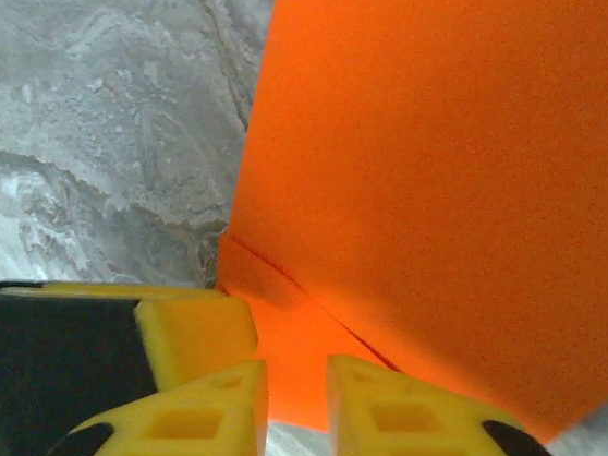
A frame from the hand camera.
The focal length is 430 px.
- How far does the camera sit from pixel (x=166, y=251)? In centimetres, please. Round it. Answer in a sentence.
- Along the camera's viewing axis, pixel (x=166, y=251) is 17 centimetres out.
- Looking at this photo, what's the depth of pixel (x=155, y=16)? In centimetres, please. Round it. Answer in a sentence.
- From where the picture was taken, pixel (x=155, y=16) is about 14 centimetres away.
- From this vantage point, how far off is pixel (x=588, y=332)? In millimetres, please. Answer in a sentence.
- The z-distance from the camera to pixel (x=588, y=332) is 81 millimetres.
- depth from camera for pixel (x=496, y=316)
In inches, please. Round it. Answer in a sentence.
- From where the picture was taken, pixel (x=496, y=316) is about 4 inches away.
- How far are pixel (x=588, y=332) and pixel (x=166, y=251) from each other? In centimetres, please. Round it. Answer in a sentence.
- Pixel (x=588, y=332) and pixel (x=166, y=251) sit about 14 centimetres from each other.
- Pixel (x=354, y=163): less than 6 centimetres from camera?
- no
